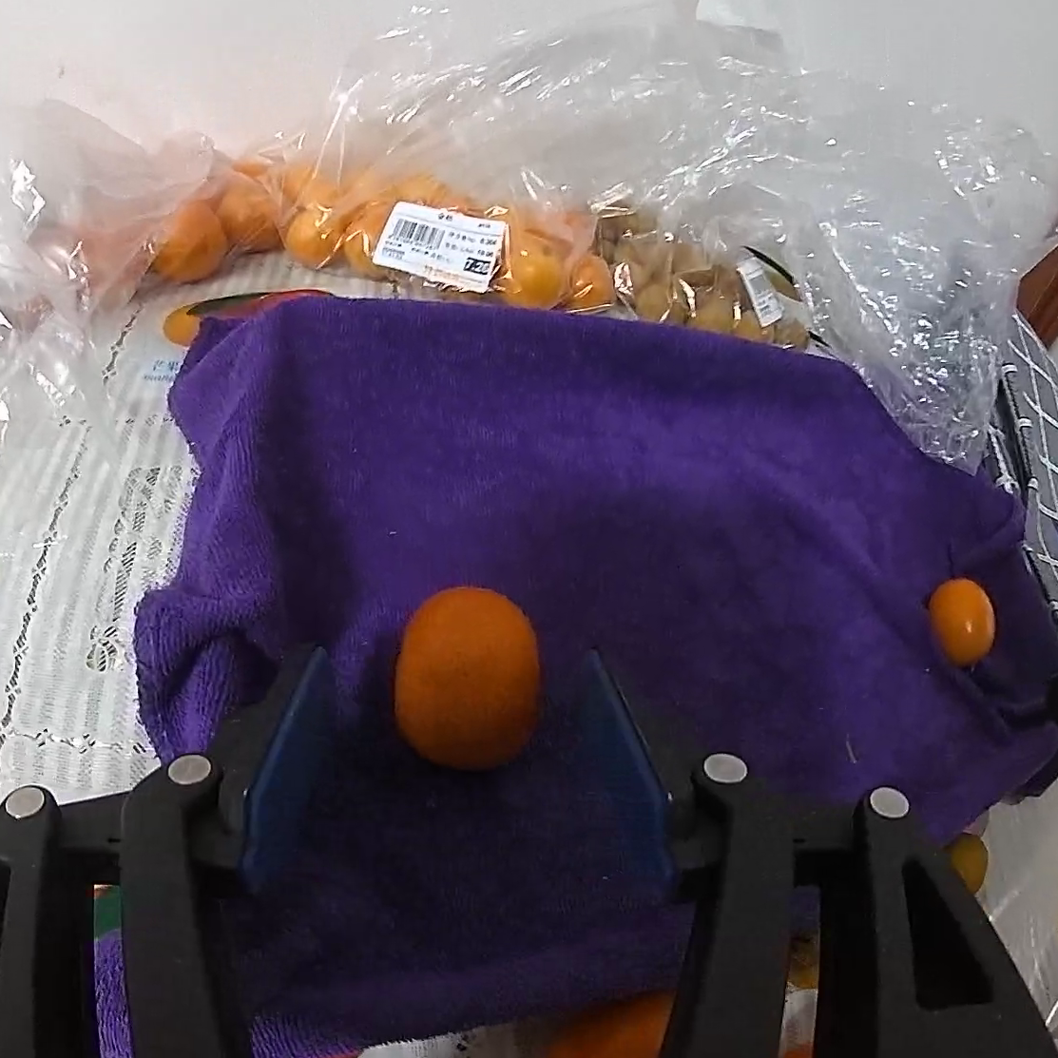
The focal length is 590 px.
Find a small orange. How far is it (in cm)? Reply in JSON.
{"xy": [468, 661], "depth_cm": 12.0}
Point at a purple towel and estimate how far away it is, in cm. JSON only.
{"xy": [711, 510], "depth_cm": 20.4}
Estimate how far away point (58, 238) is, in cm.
17.4
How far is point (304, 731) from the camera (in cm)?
9.5
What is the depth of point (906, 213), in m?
0.211
